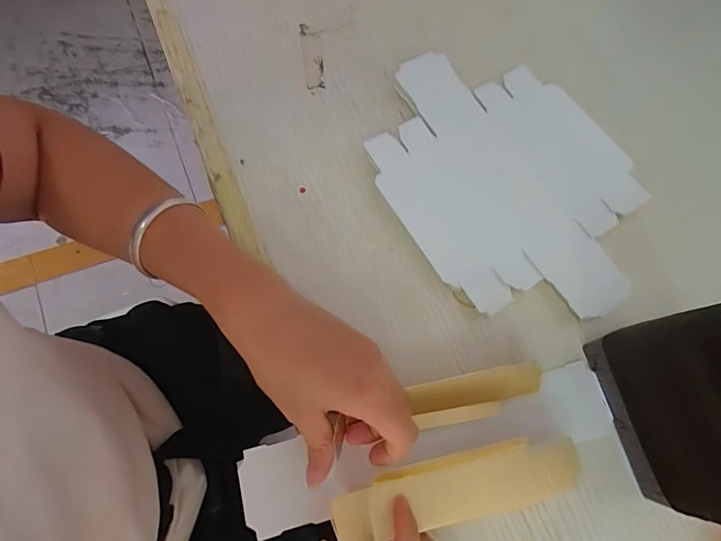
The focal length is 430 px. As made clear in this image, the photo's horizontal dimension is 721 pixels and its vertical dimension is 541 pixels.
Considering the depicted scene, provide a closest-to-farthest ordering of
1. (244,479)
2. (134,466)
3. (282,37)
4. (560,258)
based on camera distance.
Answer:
1. (244,479)
2. (134,466)
3. (560,258)
4. (282,37)

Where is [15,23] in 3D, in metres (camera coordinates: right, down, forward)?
(-0.959, -0.686, 1.204)

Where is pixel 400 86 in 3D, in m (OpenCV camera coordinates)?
(0.033, -0.153, 0.361)

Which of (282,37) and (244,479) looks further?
(282,37)

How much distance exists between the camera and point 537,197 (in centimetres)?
34.2

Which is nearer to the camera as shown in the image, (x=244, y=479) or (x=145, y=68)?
(x=244, y=479)

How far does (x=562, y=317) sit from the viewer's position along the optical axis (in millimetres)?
321

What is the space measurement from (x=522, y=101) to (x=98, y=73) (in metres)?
1.223

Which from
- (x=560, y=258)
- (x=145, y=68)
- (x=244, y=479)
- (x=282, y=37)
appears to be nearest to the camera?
(x=244, y=479)

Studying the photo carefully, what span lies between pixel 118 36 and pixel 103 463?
130.6 centimetres

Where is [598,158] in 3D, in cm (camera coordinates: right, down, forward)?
(18.9, -8.9, 34.4)

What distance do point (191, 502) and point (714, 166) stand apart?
751 millimetres

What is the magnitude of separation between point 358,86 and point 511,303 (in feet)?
0.721

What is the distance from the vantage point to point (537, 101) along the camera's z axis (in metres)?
0.367

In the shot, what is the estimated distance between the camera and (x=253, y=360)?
243mm

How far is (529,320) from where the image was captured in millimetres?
321

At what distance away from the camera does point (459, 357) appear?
0.310 m

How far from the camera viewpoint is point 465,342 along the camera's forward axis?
1.033 ft

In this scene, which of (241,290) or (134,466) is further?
(134,466)

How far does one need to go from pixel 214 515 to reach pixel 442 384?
27.5cm

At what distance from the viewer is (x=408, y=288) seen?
1.063 feet

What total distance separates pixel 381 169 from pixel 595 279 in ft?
0.598

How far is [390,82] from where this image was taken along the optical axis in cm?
38.0
